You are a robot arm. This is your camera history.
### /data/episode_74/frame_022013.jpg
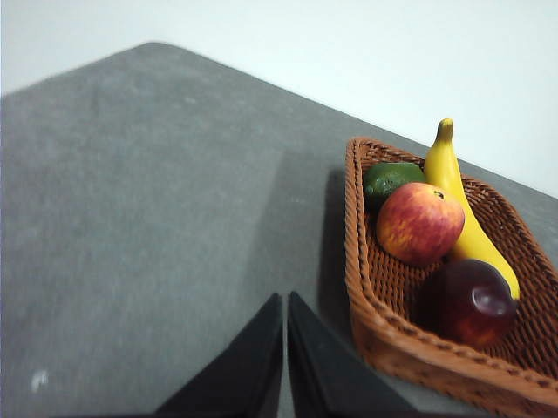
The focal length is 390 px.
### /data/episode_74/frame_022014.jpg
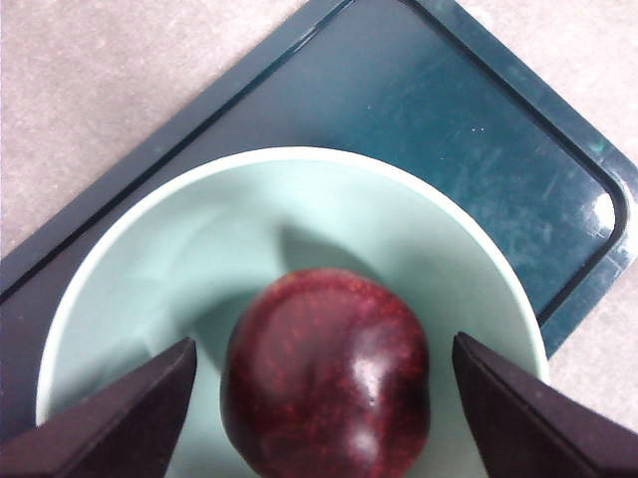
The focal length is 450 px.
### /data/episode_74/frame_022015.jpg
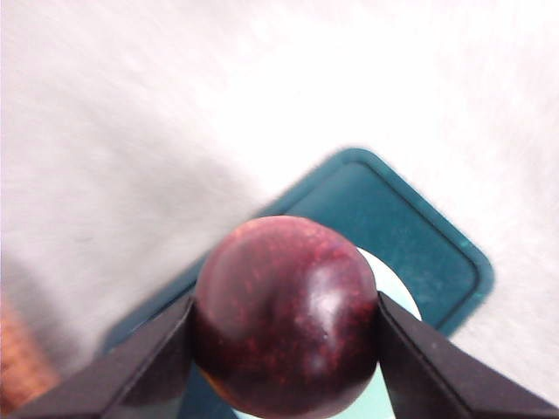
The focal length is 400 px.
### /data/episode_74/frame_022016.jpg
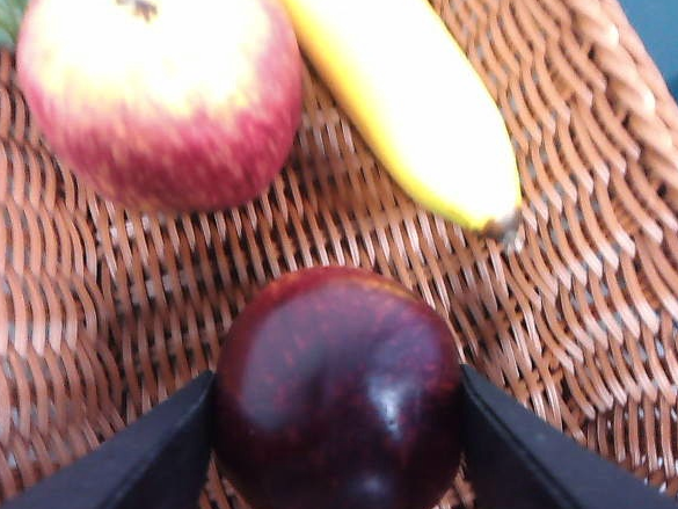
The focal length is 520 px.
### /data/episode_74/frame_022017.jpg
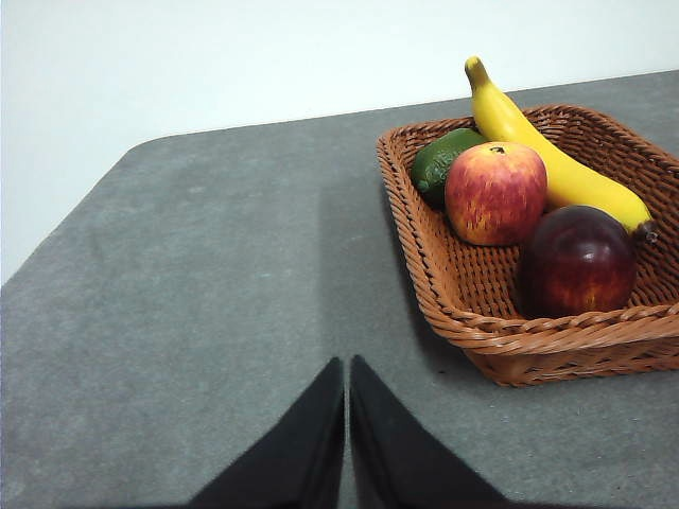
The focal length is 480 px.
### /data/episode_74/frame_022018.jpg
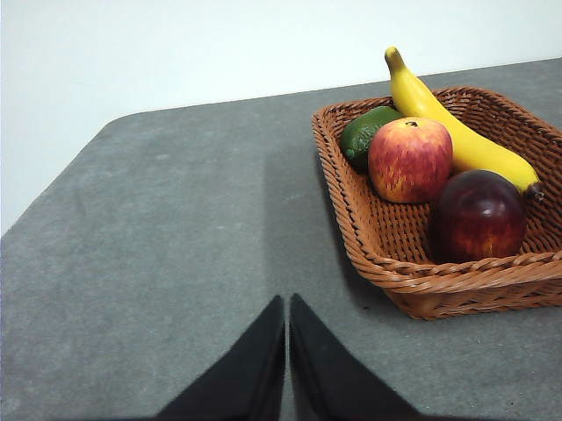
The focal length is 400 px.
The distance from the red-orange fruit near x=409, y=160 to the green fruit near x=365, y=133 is 0.076 meters.
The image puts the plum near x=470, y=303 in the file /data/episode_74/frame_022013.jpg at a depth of 0.257 meters.
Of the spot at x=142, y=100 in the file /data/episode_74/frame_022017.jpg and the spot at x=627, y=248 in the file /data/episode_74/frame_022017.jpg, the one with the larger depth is the spot at x=142, y=100 in the file /data/episode_74/frame_022017.jpg.
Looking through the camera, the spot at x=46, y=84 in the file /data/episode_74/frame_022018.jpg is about 0.660 meters away.
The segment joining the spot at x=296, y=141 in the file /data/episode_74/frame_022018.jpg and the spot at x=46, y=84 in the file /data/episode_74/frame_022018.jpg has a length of 0.447 meters.
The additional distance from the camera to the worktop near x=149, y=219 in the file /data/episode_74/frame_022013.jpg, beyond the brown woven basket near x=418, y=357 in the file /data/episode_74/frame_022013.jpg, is 0.092 meters.
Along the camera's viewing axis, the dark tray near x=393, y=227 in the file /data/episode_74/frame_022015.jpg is 0.319 meters out.
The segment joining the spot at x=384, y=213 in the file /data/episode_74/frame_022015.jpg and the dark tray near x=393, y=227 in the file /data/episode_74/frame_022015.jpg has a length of 0.013 meters.
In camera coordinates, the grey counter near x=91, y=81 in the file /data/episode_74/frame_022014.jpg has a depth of 0.183 meters.
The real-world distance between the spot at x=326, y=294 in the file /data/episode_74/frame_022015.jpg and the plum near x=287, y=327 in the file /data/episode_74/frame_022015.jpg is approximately 0.013 meters.
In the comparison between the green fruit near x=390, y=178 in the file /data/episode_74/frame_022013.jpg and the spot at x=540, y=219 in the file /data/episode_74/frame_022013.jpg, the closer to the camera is the green fruit near x=390, y=178 in the file /data/episode_74/frame_022013.jpg.
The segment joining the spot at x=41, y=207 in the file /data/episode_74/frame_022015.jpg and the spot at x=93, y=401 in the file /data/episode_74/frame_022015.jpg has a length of 0.296 meters.
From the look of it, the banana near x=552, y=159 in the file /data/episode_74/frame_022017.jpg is 0.366 meters from the camera.
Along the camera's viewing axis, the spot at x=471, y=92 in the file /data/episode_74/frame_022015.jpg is 0.375 meters out.
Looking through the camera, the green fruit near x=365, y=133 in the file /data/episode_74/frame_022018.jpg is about 0.380 meters away.
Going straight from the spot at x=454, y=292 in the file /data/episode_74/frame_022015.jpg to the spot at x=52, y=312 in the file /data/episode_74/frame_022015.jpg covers 0.296 meters.
